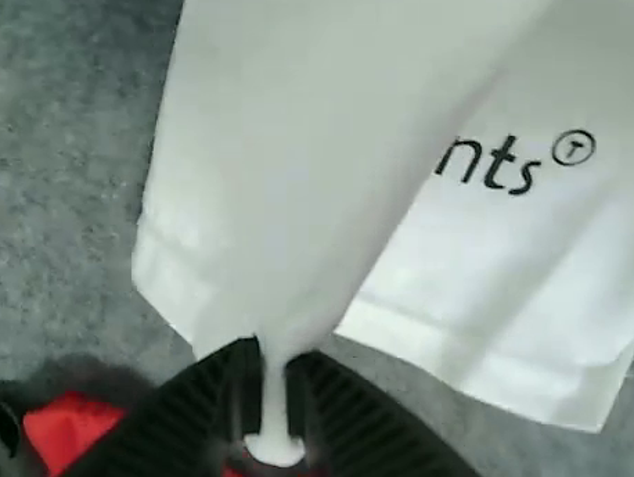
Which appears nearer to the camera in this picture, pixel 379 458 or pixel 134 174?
pixel 379 458

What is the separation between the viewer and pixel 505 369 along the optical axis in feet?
0.647

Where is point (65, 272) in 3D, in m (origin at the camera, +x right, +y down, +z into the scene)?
(-0.089, 0.012, 0.220)

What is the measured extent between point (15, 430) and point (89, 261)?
7.3 cm

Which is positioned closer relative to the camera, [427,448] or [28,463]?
[427,448]

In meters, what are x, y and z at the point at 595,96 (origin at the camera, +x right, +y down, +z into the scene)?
(0.075, -0.038, 0.174)

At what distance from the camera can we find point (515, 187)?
0.183 metres

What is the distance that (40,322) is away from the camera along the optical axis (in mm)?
227

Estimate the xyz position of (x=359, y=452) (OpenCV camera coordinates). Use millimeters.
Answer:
(6, 33, 97)

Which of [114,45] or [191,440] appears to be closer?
[191,440]

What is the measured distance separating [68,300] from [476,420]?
0.151m

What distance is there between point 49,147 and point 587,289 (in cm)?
17.2

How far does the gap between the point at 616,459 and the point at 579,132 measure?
12.2 cm

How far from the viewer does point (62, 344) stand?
23.0 centimetres

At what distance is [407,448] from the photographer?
0.321 ft

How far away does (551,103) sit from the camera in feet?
0.575

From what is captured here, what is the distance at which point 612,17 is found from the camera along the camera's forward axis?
0.164 metres

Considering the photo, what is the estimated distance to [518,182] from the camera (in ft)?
0.600

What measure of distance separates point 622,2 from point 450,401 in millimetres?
133

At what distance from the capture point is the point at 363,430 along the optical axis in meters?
0.103

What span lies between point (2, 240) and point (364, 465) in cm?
17.1
